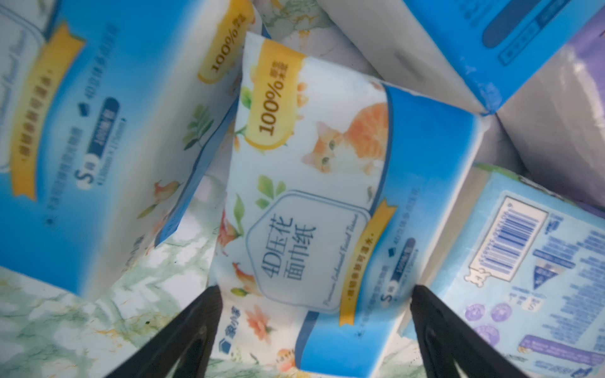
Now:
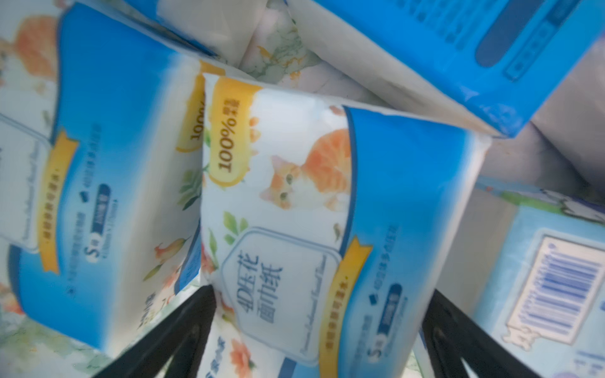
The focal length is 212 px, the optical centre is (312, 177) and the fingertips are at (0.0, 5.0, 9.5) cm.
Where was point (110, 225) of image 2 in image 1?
[113, 147]
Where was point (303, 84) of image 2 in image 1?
[311, 45]
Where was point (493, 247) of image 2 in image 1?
[467, 206]
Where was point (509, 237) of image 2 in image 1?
[481, 196]
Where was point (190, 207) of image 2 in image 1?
[190, 148]
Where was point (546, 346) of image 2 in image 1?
[493, 283]
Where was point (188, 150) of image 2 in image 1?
[208, 81]
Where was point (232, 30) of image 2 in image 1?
out of view
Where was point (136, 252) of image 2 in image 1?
[138, 182]
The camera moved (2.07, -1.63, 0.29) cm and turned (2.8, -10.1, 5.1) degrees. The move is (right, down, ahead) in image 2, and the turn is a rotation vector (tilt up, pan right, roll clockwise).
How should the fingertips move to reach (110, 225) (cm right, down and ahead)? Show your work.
Match in image 1: (113, 147)
Lens distortion: small
Corrected for the turn = (113, 147) rotated by (-2.8, 10.1, -5.1) degrees = (173, 175)
Parallax in x = 173 - 110 = 63 px
Pixels from centre = 173 - 312 = -139 px
Depth = (focal length × move right - pixels from centre × move ahead) / parallax = (212 × 2.07 - (-139) × 0.29) / 63 = (438.84 - (-40.31)) / 63 = 479.15 / 63 = 7.6 cm
Right of the camera = (x - centre x) × depth / focal length = (110 - 312) × 7.6 / 212 = -7.2 cm
Down from the camera = (y - centre y) × depth / focal length = (225 - 177) × 7.6 / 212 = 1.7 cm
Offset = (right, down, depth) - fingertips = (-7.2, 1.7, 7.6) - (0.0, 5.0, 9.5) = (-7.2, -3.3, -1.9) cm
If I closed now, would that point be between the fingertips? no
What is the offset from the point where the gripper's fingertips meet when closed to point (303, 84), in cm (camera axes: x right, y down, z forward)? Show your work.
Match in image 1: (311, 45)
Lens distortion: small
Corrected for the turn = (311, 45) rotated by (-2.8, 10.1, -5.1) degrees = (337, 57)
Parallax in x = 337 - 303 = 34 px
Pixels from centre = 337 - 312 = 25 px
Depth = (focal length × move right - pixels from centre × move ahead) / parallax = (212 × 2.07 - 25 × 0.29) / 34 = (438.84 - 7.25) / 34 = 431.59 / 34 = 12.7 cm
Right of the camera ≈ -0.6 cm
Down from the camera ≈ -5.3 cm
Offset = (right, down, depth) - fingertips = (-0.6, -5.3, 12.7) - (0.0, 5.0, 9.5) = (-0.6, -10.3, 3.2) cm
If I closed now, would that point be between the fingertips? no
